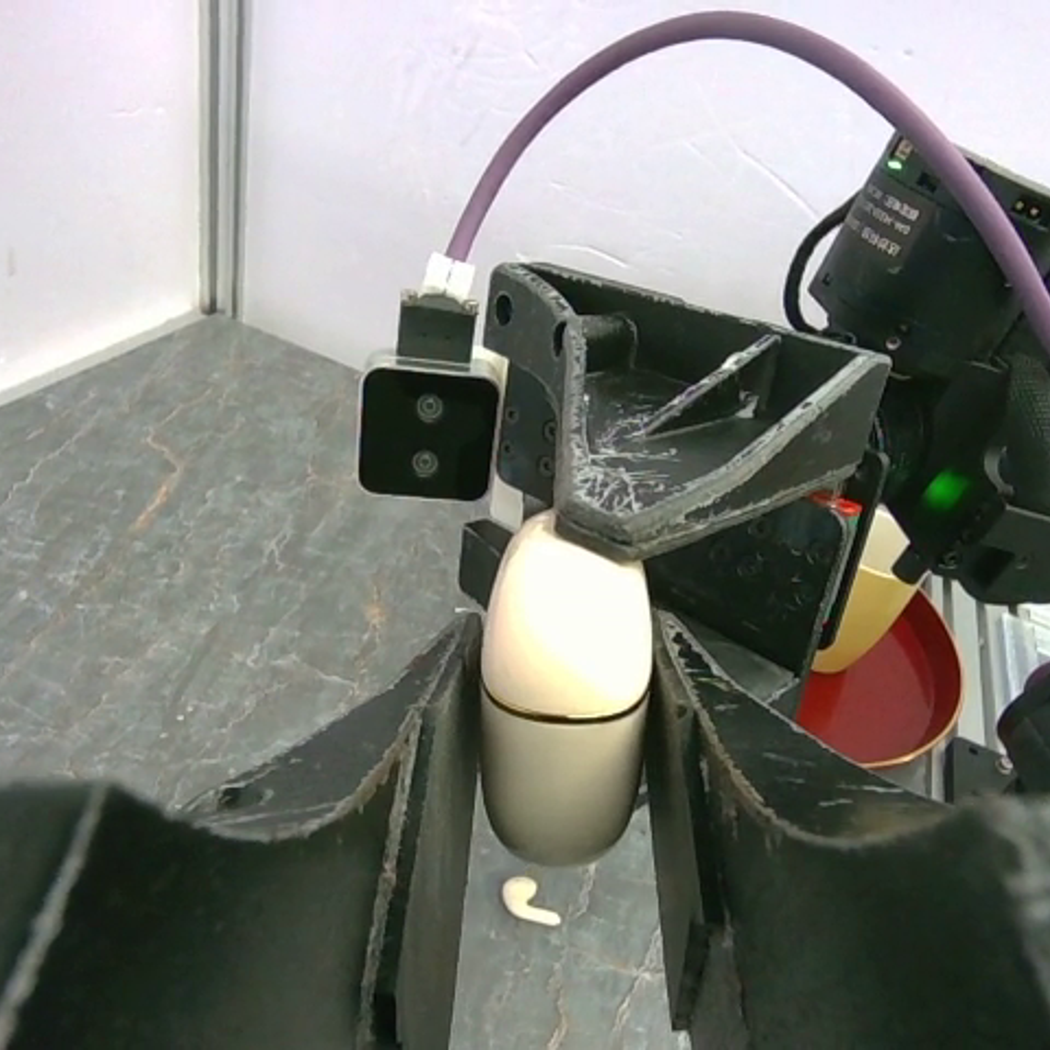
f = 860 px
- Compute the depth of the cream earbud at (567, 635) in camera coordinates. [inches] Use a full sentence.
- The cream earbud at (567, 635) has a depth from the camera of 4.4 inches.
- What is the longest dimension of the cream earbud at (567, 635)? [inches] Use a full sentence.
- Physically, the cream earbud at (567, 635) is about 1.8 inches in length.
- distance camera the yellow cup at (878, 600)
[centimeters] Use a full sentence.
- From where the picture was taken, the yellow cup at (878, 600) is about 55.6 centimeters away.
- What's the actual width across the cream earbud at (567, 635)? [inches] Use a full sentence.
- The width of the cream earbud at (567, 635) is 0.9 inches.
